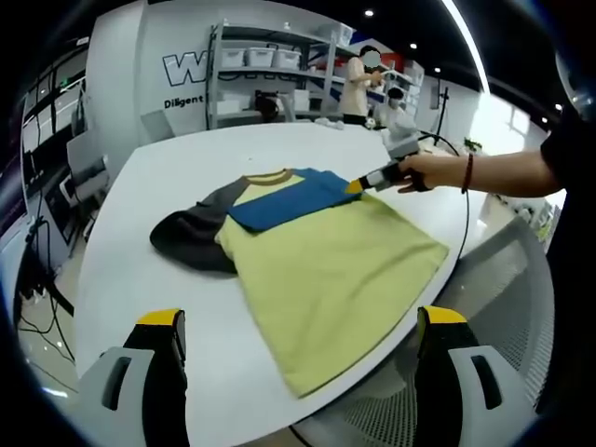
am i right that the surface at <326, 312> is further from camera than the surface at <150, 119>
Answer in JSON. Answer: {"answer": false}
What is the distance between the camera and the surface at <460, 228> (centimetres)? Answer in JSON. Answer: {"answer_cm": 40.4}
camera to the surface at <420, 172> distance pls
Report lengths in centimetres. Answer in JSON. Answer: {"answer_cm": 30.4}
I want to know how far the surface at <426, 107> is from the camera. Report lengths in centimetres. Answer in JSON. Answer: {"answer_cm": 357.0}
Which of the surface at <260, 56> and the surface at <355, 390> is at the front, depth-wise? Answer in JSON. Answer: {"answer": "surface at <355, 390>"}
Can you estimate how far the surface at <420, 172> is from the surface at <150, 119> (centimetres)? Answer in JSON. Answer: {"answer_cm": 207.8}
